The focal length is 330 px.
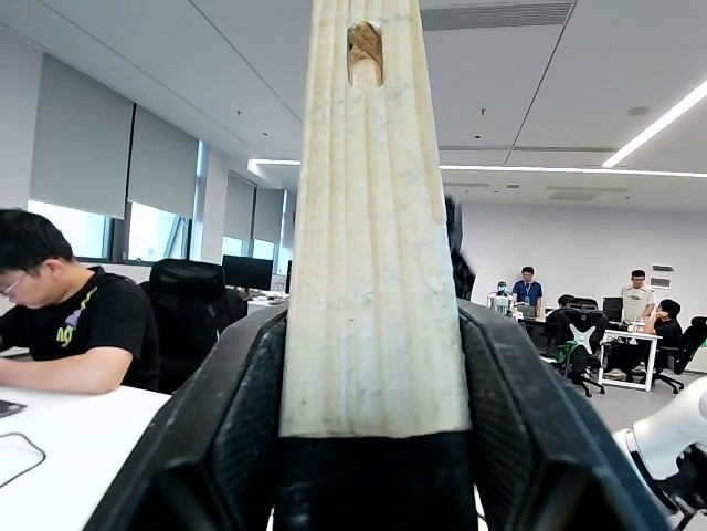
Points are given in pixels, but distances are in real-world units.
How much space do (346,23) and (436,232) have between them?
0.07 m

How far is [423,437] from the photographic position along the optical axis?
6.3 centimetres

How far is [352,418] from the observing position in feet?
0.21

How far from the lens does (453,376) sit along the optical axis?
6.7 centimetres

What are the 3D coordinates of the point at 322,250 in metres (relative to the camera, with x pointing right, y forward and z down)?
(-0.010, 0.077, -0.009)

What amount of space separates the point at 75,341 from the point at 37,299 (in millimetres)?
146

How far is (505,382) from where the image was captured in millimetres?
55

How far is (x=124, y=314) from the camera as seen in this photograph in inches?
37.68

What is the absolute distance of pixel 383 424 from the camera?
64 mm

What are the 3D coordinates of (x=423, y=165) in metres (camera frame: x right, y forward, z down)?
(0.015, 0.084, -0.031)

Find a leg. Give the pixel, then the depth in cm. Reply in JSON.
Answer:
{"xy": [371, 222], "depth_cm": 7.8}

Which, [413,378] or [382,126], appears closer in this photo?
[413,378]

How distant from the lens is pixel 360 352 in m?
0.07

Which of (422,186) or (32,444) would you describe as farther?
(32,444)

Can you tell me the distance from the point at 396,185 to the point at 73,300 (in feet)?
4.03

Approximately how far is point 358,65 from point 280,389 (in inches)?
3.56

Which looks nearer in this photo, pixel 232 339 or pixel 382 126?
pixel 232 339

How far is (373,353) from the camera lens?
6.8 centimetres
